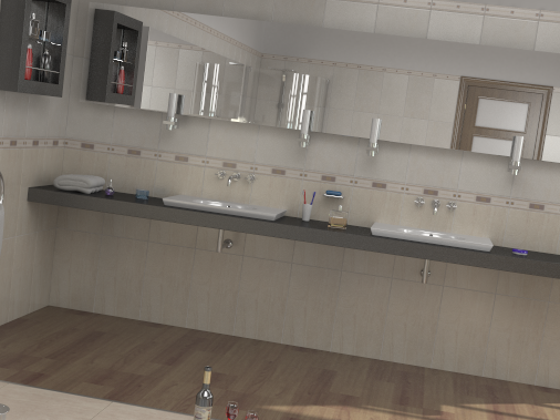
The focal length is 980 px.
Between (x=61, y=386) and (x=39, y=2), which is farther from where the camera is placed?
(x=39, y=2)

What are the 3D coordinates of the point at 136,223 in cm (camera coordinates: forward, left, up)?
(607, 89, -8)

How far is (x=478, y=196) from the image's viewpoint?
5.73 m

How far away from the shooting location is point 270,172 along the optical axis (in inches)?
233

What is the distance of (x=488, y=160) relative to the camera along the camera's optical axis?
18.7 ft

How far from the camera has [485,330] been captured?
5.78 meters

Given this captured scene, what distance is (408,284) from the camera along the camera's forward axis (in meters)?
5.83

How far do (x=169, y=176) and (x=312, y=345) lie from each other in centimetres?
135

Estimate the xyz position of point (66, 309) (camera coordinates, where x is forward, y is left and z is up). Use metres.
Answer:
(6.14, 1.34, -0.63)

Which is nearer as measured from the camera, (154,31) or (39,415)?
(39,415)

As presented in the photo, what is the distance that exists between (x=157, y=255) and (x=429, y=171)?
1736 millimetres

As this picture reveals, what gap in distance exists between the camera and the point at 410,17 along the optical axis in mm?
5725

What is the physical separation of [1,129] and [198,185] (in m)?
1.30

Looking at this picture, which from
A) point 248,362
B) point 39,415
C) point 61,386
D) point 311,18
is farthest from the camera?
point 311,18

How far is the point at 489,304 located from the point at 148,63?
2473mm

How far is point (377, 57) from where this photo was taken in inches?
224

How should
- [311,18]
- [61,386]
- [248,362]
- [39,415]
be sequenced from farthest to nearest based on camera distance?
[311,18], [248,362], [61,386], [39,415]

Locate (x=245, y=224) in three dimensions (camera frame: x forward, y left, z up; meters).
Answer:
(5.45, 0.19, -0.08)

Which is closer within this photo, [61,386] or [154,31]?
[61,386]

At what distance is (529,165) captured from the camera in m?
5.68

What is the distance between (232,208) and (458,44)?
158cm

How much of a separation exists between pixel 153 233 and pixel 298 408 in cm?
184

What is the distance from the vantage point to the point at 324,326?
233 inches
